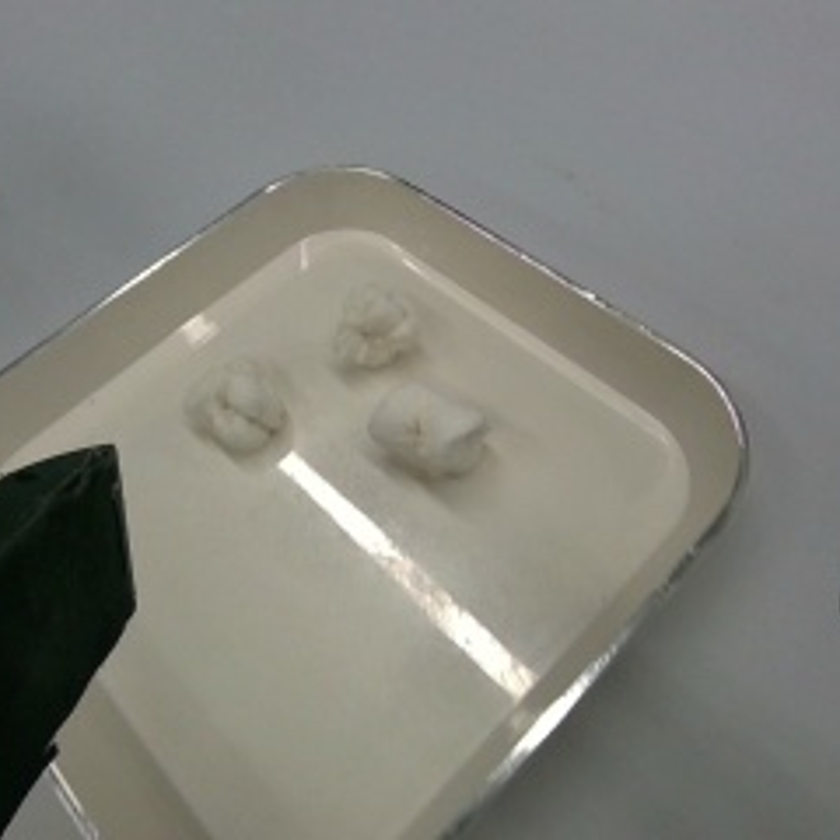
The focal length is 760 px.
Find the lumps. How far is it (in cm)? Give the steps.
Position in the image: (428, 428)
Endpoints: (375, 409), (478, 461)
Span in the image = √((478 - 375)² + (461 - 409)²) = 115 px
Real span ≈ 2.6 cm
Distance = focal length × real span / span in the image = 760 × 2.6 / 115 = 17.2 cm
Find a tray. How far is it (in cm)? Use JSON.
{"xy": [712, 428], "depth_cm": 16.4}
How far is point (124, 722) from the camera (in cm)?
15.6
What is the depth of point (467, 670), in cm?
15.3
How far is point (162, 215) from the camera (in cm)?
24.4
